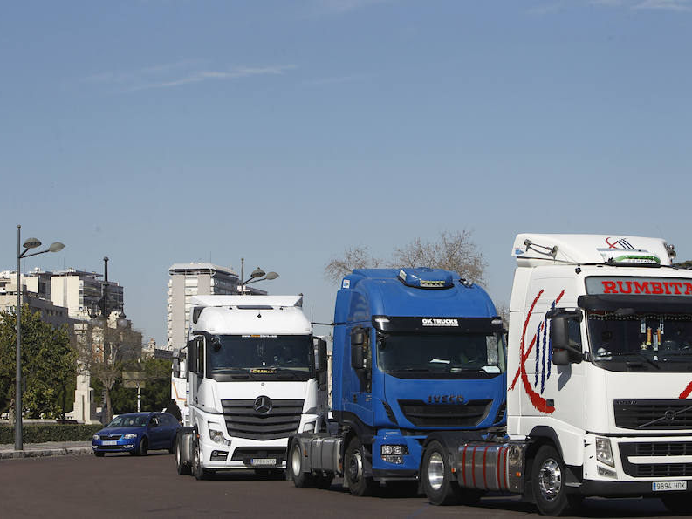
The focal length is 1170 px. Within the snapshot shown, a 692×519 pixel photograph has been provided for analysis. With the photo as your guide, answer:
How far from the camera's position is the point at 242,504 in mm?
18082

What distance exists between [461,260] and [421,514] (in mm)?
38978

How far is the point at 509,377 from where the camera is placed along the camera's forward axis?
16.9 metres

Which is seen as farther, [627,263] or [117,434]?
[117,434]

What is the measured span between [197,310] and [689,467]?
1365 cm

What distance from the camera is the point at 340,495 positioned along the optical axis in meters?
20.0

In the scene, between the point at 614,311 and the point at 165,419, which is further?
the point at 165,419

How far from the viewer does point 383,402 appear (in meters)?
18.6

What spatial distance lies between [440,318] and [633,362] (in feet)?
16.7

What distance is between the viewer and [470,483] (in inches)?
655

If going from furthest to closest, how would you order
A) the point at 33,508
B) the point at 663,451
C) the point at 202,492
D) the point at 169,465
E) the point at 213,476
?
the point at 169,465, the point at 213,476, the point at 202,492, the point at 33,508, the point at 663,451

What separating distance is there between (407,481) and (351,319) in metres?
2.98

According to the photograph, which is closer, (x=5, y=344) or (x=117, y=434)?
(x=117, y=434)

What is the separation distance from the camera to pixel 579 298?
48.4 feet

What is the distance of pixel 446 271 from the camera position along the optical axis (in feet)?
68.3

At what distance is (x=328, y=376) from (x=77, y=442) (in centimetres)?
3402

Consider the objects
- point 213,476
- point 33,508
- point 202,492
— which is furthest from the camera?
point 213,476

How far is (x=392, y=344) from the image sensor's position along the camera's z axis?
18.9m

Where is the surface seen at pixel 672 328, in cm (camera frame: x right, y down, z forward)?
(412, 87, 1468)

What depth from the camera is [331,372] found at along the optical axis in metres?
22.4

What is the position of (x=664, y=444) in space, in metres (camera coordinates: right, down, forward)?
(3.94, 2.29, 14.37)

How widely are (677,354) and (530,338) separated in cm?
227

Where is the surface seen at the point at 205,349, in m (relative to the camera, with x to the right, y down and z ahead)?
(-2.89, 1.85, 24.04)
